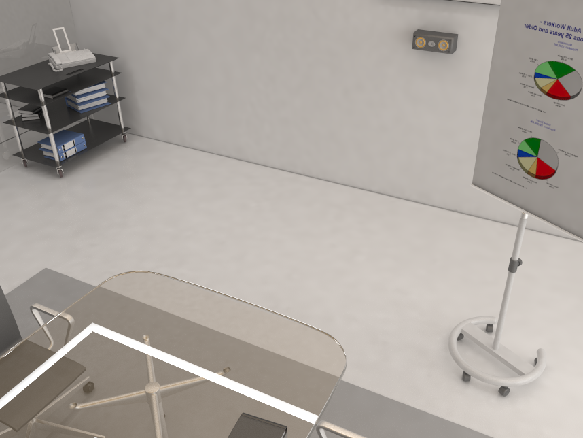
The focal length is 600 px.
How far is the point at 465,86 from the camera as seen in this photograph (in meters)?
4.39

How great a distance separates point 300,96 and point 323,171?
0.70m

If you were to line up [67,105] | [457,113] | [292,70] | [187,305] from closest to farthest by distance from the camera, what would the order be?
[187,305], [457,113], [292,70], [67,105]

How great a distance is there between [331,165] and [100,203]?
2.01m

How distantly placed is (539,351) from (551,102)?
4.98 feet

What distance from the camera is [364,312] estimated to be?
3892 mm

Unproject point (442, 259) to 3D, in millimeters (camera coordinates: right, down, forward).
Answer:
(1097, 295, 4367)

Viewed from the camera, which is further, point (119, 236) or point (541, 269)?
point (119, 236)

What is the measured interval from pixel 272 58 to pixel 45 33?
7.49ft

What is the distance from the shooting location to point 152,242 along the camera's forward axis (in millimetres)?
4627

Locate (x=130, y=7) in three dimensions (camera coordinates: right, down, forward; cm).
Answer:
(-148, -194, 557)

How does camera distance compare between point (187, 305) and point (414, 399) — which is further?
point (414, 399)

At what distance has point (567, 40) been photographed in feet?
8.13

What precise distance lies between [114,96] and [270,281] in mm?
2925

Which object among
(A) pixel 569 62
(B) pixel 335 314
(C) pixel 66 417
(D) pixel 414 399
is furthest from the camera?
(B) pixel 335 314

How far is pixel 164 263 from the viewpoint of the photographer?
4.39 m

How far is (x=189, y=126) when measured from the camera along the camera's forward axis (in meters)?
5.92

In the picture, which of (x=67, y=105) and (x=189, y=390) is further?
(x=67, y=105)

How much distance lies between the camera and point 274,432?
2.20m

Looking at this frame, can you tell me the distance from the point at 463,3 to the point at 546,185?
188 cm

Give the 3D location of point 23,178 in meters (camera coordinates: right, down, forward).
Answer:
(-2.44, -0.37, 5.55)

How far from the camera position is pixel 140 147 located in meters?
6.07
